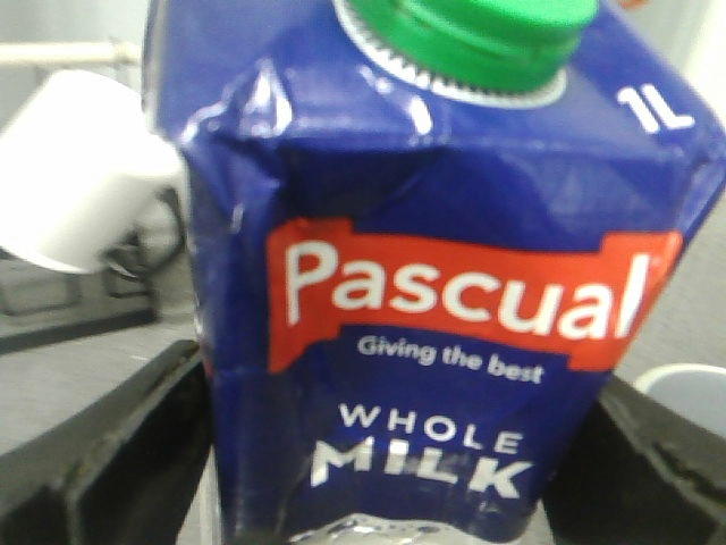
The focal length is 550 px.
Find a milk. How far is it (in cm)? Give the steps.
Pixel: (442, 342)
Opposite edges: (193, 272), (674, 272)
Size in pixels = 674 - 193 = 481 px
True size ≈ 5.4 cm
Depth = focal length * true size / size in pixels = 550 * 5.4 / 481 = 6.2 cm
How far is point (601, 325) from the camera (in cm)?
6.6
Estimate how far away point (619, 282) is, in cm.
6.2
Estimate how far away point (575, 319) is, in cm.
6.6
